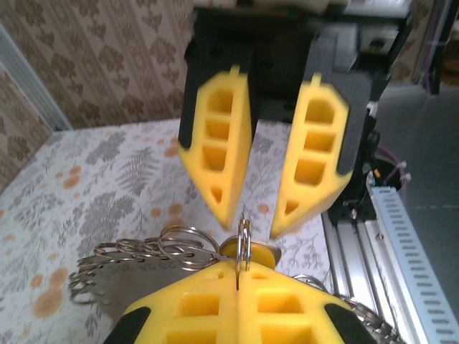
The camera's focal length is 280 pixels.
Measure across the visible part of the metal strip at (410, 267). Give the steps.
Physical size ≈ 4.2 cm
Endpoints: (400, 271), (428, 261)
Size in pixels = √((428 − 400)² + (271 − 261)²) = 30 px
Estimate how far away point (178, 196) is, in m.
0.550
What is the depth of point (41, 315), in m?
0.419
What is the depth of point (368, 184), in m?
0.492
